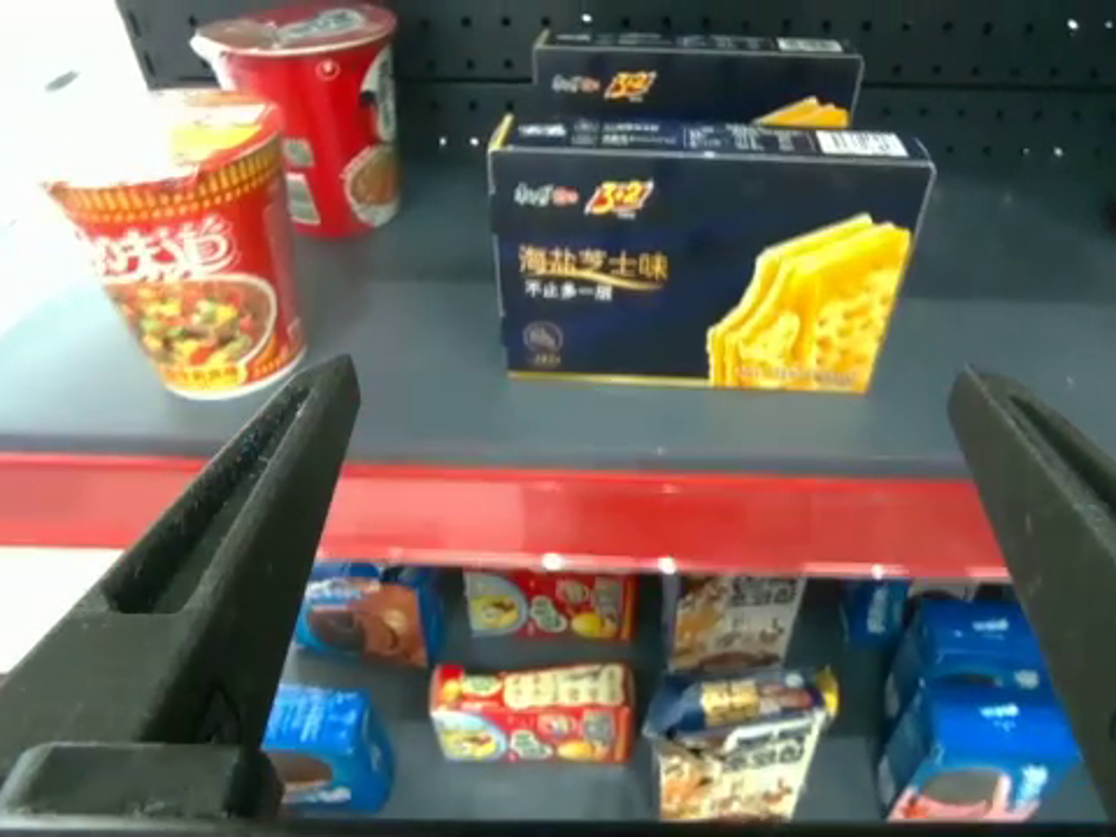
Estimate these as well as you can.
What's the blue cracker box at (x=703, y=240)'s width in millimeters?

about 95 millimetres

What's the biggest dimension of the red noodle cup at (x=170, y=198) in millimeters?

about 118 millimetres

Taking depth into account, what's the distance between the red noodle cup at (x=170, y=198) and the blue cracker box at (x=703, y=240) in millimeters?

about 177 millimetres

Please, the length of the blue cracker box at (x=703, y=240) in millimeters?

about 144 millimetres

